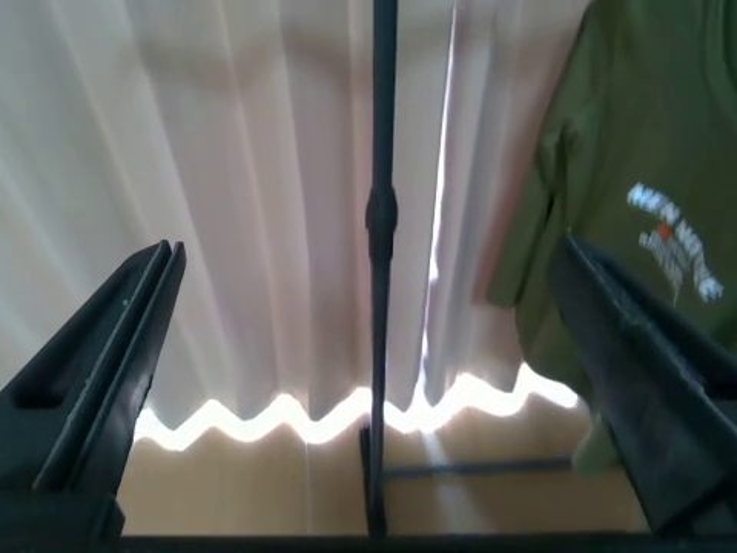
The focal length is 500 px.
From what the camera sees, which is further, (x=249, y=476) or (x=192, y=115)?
(x=249, y=476)

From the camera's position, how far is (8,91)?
0.586 meters

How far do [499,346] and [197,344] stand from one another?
64.5 cm

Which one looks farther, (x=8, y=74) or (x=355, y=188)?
(x=355, y=188)

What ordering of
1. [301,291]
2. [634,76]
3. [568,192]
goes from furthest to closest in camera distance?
1. [301,291]
2. [568,192]
3. [634,76]

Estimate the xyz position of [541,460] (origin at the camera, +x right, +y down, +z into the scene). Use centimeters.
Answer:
(37.7, 40.5, 112.7)

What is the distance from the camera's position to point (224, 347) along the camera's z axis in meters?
1.011

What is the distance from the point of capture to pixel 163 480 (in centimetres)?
110.7

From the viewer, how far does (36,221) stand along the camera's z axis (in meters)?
0.721

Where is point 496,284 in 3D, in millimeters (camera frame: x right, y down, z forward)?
(217, 14, 876)

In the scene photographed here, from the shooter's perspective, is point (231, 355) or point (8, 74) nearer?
point (8, 74)

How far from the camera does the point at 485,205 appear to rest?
0.813 m

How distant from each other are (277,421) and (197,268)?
0.528 meters

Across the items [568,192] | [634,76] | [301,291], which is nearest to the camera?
[634,76]

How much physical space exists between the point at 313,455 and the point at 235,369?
28.2 cm

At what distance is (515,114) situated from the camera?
706 millimetres

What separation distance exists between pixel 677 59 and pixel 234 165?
0.541m

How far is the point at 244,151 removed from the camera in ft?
2.324

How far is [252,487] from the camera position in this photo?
1100 mm

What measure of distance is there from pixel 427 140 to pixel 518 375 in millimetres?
684

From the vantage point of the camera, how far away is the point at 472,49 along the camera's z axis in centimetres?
63.1

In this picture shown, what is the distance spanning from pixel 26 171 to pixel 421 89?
0.561 meters

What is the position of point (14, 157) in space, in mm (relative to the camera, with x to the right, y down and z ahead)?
(-490, -166, 644)
